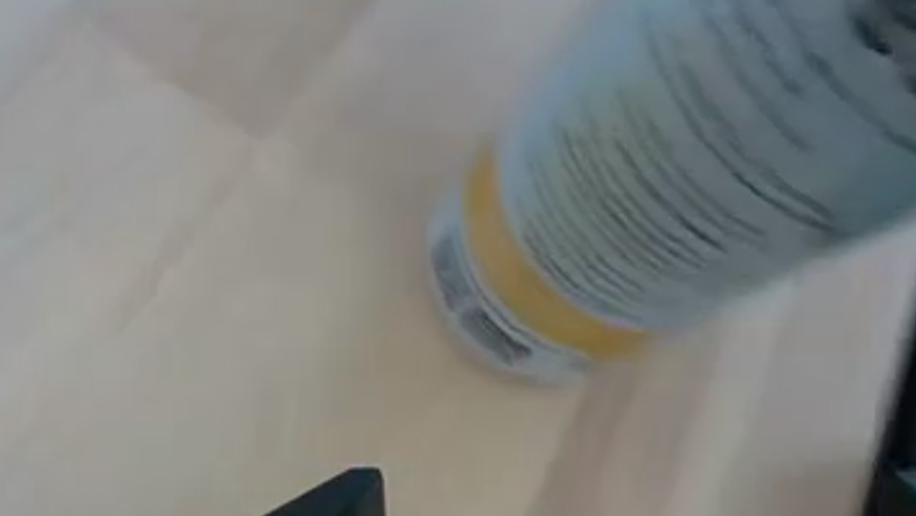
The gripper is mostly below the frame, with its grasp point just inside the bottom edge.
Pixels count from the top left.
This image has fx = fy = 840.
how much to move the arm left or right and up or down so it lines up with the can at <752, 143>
Right: 15 millimeters, up: 45 millimeters.
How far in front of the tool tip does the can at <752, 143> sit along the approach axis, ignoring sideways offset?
Roughly 10 millimeters.
